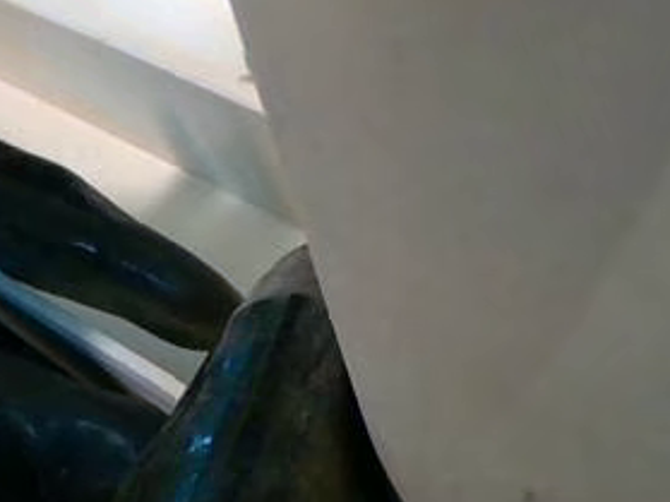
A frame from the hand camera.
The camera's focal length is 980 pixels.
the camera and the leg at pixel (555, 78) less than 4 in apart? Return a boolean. true
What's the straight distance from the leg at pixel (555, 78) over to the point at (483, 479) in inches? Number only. 1.1
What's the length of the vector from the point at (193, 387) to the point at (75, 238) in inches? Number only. 4.0
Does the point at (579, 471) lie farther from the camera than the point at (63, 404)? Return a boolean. false
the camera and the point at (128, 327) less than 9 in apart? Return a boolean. true
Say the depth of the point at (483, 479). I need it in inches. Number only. 2.5
